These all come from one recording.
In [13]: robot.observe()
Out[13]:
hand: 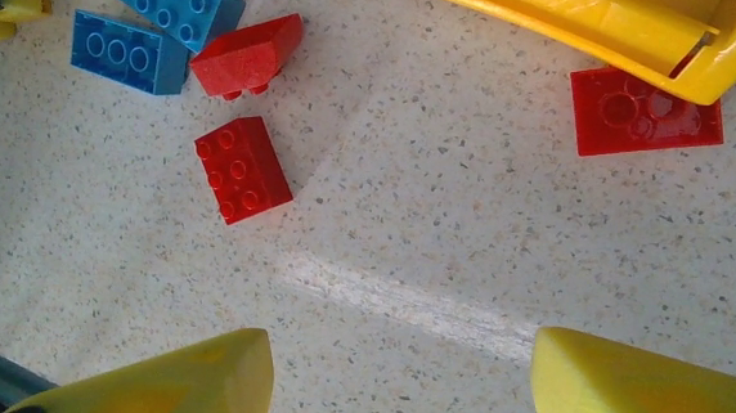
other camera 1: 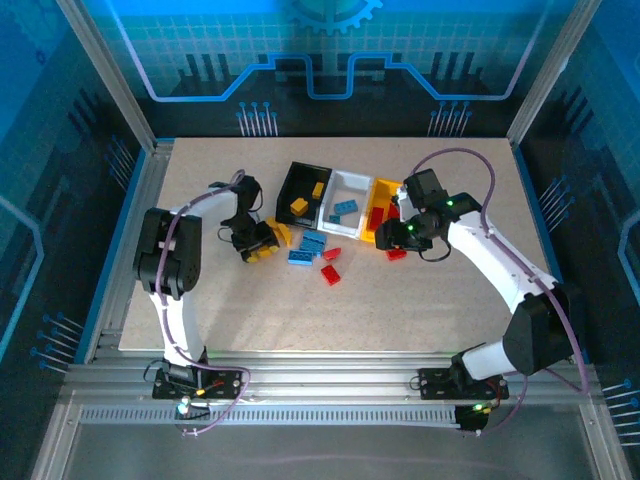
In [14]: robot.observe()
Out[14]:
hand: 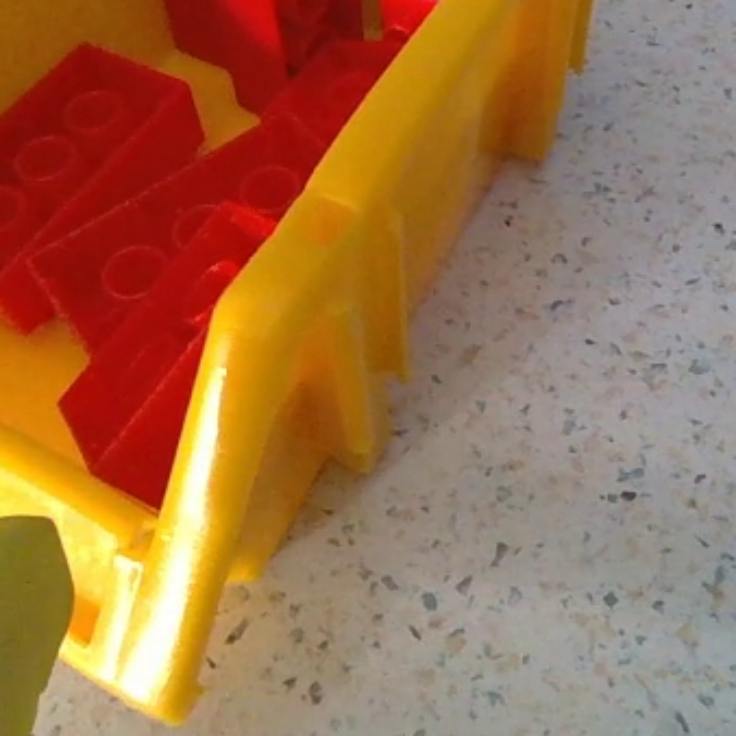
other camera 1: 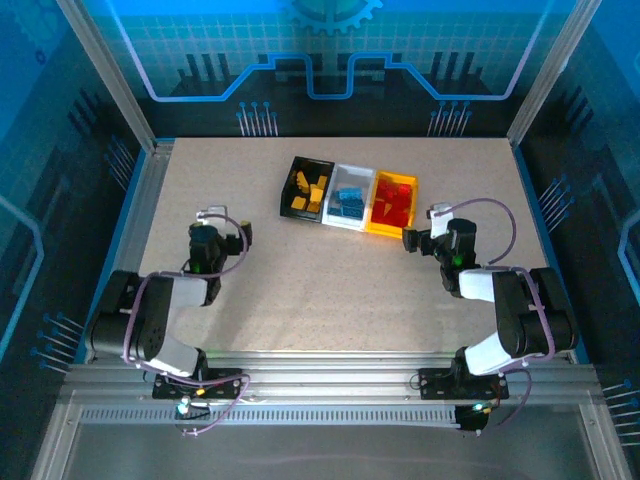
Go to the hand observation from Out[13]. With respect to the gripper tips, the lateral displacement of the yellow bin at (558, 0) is 54 millimetres to the right.
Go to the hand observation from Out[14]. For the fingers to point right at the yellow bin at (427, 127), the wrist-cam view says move up.
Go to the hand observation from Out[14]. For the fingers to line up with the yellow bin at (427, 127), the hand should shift 8 millimetres to the left.
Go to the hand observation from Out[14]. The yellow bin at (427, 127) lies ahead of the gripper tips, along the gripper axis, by 51 millimetres.
